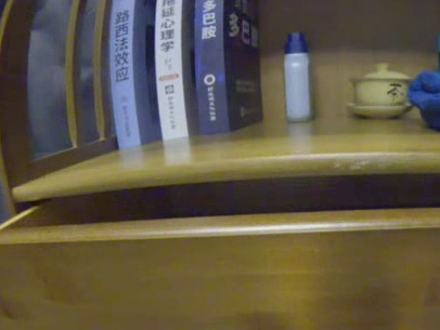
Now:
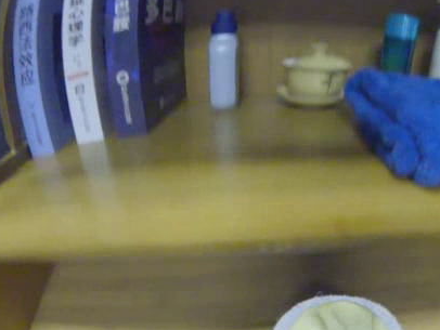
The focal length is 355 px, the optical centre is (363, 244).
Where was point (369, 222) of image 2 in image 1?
[438, 152]
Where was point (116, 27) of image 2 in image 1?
[204, 35]
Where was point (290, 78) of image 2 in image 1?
[358, 89]
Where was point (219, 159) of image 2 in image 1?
[296, 134]
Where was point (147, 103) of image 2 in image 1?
[231, 105]
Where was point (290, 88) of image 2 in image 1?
[358, 98]
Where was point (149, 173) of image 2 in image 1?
[229, 142]
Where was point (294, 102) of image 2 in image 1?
[363, 112]
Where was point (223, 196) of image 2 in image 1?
[300, 145]
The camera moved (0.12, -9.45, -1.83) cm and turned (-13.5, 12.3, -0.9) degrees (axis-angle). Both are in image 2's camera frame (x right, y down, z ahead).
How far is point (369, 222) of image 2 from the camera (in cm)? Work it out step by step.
Same point in image 1: (438, 152)
Lens distortion: too large to triangulate
Estimated depth ≈ 20.6 cm
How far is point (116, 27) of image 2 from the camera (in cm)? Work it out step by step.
Same point in image 1: (204, 35)
Lens distortion: too large to triangulate
Estimated depth ≈ 20.0 cm
